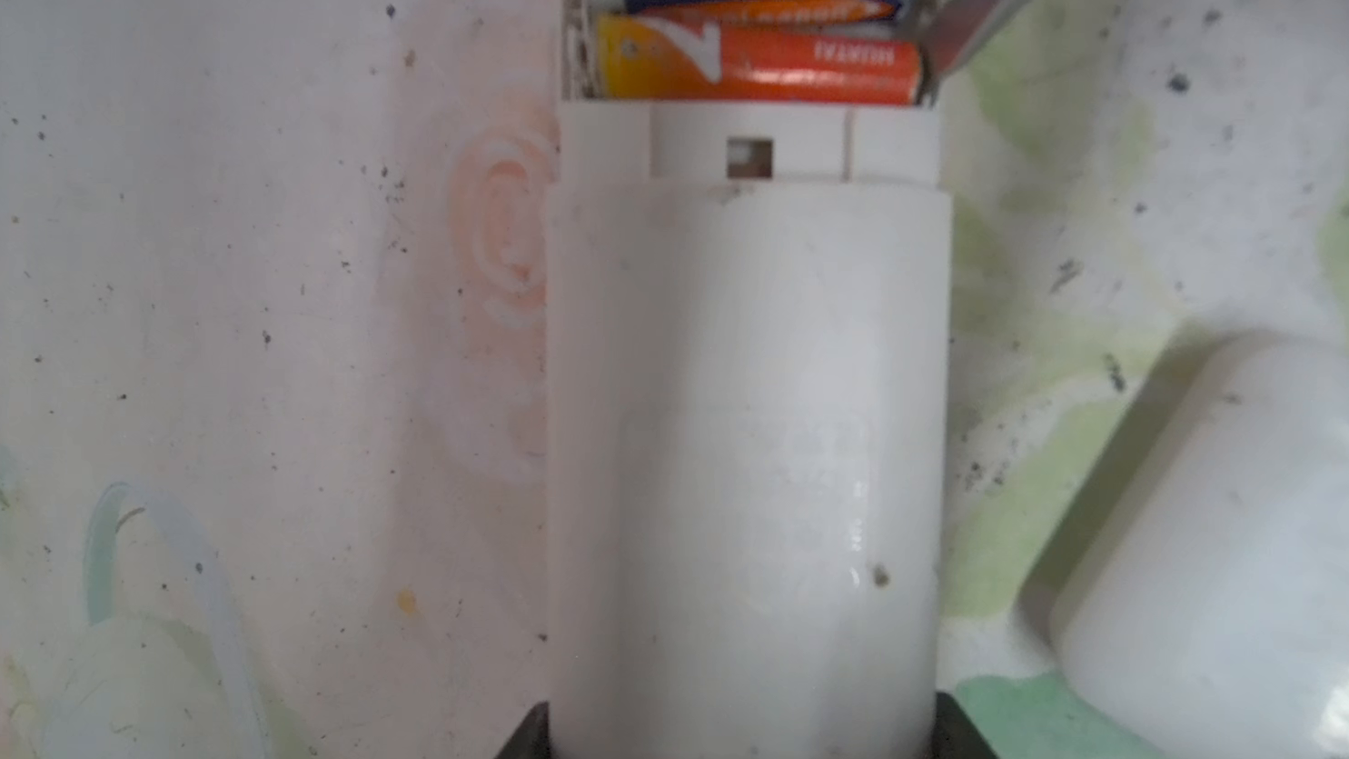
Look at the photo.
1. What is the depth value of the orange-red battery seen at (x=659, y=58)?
8 centimeters
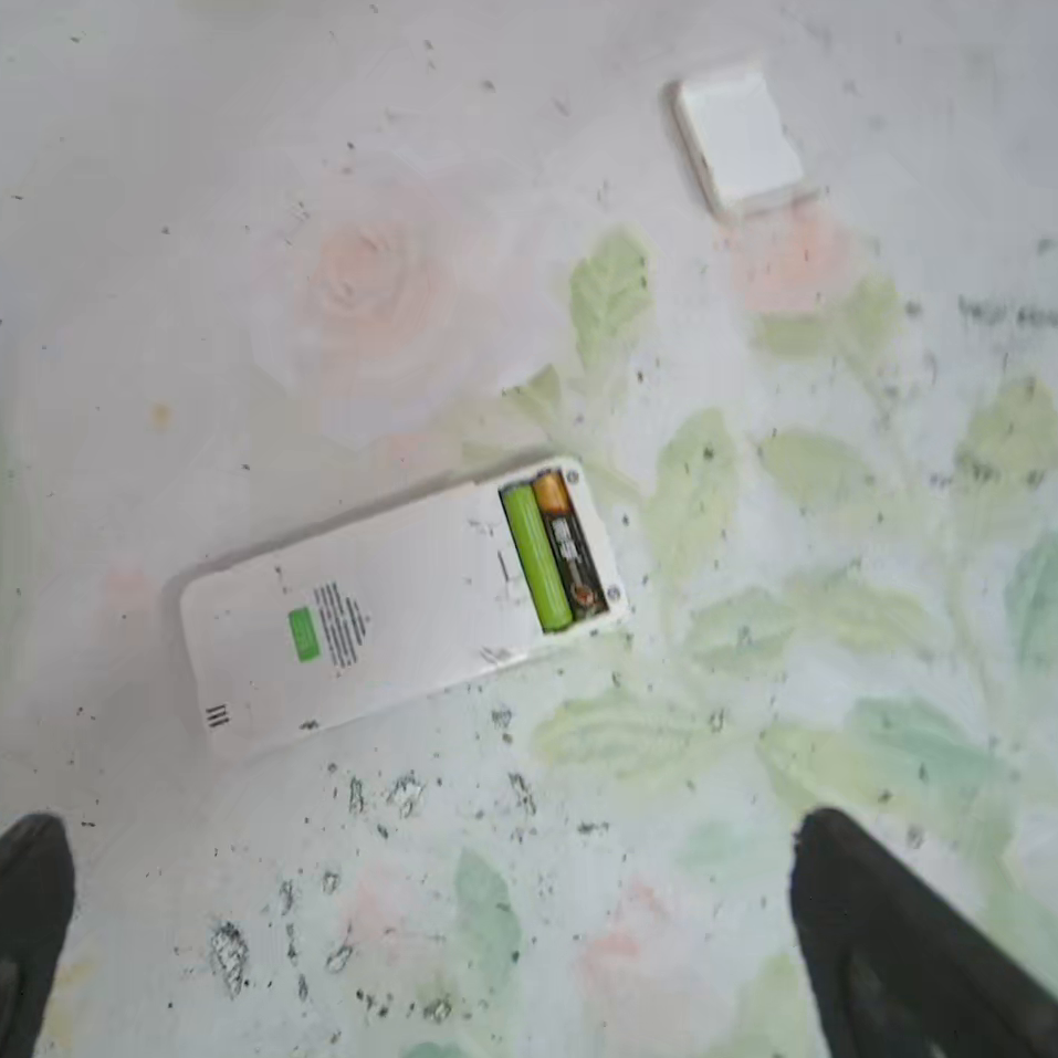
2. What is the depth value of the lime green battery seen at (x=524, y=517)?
24 centimeters
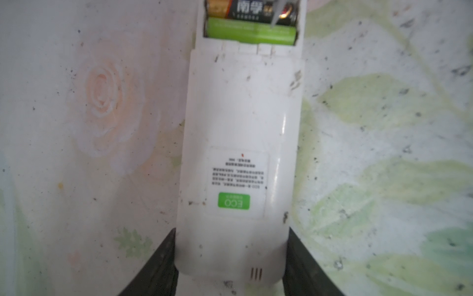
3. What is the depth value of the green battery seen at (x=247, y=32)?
8 centimeters
